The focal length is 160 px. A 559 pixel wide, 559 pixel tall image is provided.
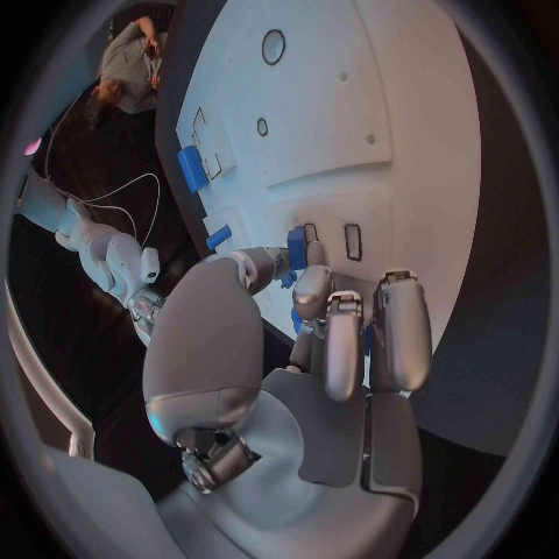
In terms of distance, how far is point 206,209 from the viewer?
0.272 metres

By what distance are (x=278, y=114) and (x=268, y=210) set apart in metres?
0.076

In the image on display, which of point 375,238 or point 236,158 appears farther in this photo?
point 236,158

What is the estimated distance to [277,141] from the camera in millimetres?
104

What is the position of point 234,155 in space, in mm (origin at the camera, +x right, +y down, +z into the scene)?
(-54, -112, 152)

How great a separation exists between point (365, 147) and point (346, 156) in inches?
0.49

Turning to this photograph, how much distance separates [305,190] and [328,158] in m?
0.034

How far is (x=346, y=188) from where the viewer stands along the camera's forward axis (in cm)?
9.5

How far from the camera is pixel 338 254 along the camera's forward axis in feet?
0.397

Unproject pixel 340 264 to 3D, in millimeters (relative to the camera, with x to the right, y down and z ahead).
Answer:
(48, -10, 124)

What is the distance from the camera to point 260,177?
135 mm

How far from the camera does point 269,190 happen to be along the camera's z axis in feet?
0.478

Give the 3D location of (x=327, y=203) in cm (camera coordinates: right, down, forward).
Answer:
(3.2, -4.4, 10.5)

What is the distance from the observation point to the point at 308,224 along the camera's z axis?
0.126 meters

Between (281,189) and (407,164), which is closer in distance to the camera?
(407,164)

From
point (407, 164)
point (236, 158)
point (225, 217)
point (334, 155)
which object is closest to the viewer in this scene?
point (407, 164)

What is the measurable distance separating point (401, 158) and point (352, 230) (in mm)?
50

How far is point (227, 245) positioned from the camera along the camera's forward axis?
0.256 metres

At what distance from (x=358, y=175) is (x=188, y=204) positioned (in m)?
0.422

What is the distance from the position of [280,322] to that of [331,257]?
0.198 m

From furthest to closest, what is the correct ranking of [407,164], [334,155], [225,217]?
1. [225,217]
2. [334,155]
3. [407,164]

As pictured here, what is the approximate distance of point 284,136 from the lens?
3.86 inches

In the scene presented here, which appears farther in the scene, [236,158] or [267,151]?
[236,158]
